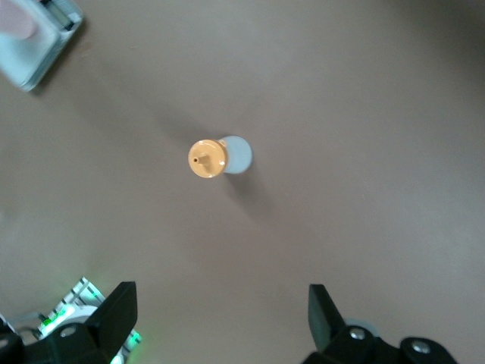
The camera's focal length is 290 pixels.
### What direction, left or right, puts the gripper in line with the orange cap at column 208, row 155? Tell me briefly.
I'd say left.

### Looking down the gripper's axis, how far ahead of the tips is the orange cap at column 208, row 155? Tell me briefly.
Roughly 9.7 inches ahead of the tips.

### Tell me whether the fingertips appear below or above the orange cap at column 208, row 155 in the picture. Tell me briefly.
In the picture, the fingertips are below the orange cap at column 208, row 155.

